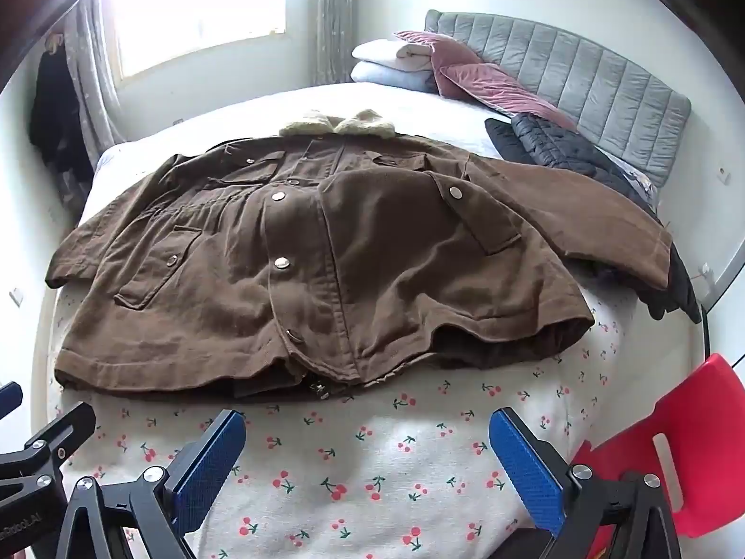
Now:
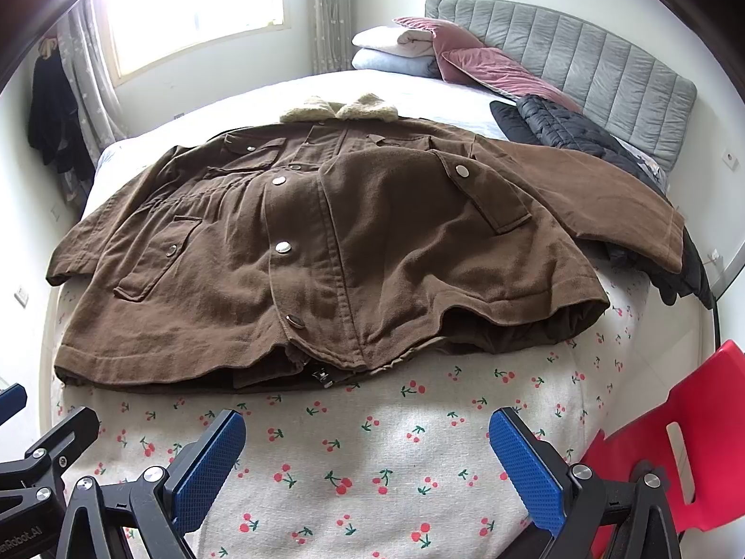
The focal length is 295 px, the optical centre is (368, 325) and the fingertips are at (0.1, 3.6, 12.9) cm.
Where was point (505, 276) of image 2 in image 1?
[494, 295]
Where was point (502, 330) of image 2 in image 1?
[489, 347]
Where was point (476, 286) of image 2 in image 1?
[465, 304]
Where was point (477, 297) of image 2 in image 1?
[466, 315]
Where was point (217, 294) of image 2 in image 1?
[218, 307]
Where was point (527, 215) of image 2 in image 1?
[517, 235]
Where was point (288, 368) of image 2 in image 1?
[287, 379]
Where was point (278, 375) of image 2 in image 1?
[277, 386]
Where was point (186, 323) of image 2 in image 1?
[187, 334]
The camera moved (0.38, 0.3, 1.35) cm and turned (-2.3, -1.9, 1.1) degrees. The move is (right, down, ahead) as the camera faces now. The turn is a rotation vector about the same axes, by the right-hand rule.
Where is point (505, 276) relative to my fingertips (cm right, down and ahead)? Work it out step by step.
Same point in image 1: (494, 295)
Lens distortion: small
Without the rotation = (494, 295) rotated by (2.3, 1.9, -1.1) degrees = (506, 280)
Disparity in y = 280 - 276 = 4 px, too small to triangulate
Depth by eye: about 23.5 cm
Right of the camera: about 12.0 cm
Down from the camera: about -4.3 cm
From the fingertips = (right, down, depth) - fingertips = (12.0, -4.3, 23.5) - (0.1, 3.6, 12.9) = (11.9, -7.9, 10.6) cm
If I closed now, would that point be between the fingertips? no
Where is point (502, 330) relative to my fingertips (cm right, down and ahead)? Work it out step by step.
Same point in image 1: (489, 347)
Lens distortion: small
Without the rotation = (489, 347) rotated by (2.3, 1.9, -1.1) degrees = (501, 333)
Disparity in y = 333 - 330 = 3 px, too small to triangulate
Depth by eye: about 23.2 cm
Right of the camera: about 11.4 cm
Down from the camera: about 0.5 cm
From the fingertips = (right, down, depth) - fingertips = (11.4, 0.5, 23.2) - (0.1, 3.6, 12.9) = (11.3, -3.1, 10.3) cm
If I closed now, would that point be between the fingertips? no
